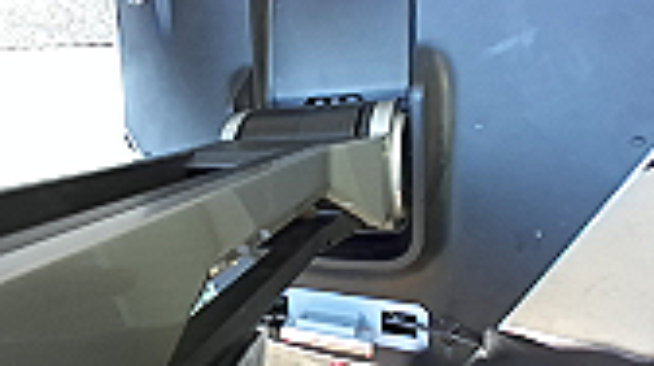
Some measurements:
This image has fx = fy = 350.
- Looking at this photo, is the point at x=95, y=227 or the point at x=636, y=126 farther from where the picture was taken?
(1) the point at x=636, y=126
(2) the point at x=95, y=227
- (1) the point at x=636, y=126
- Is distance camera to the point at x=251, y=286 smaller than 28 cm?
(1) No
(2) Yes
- (2) Yes
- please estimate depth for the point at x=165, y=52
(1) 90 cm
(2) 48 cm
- (2) 48 cm
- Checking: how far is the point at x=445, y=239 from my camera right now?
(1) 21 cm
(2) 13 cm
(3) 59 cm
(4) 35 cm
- (4) 35 cm
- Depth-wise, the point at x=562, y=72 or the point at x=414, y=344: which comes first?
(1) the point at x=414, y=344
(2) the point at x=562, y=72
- (2) the point at x=562, y=72
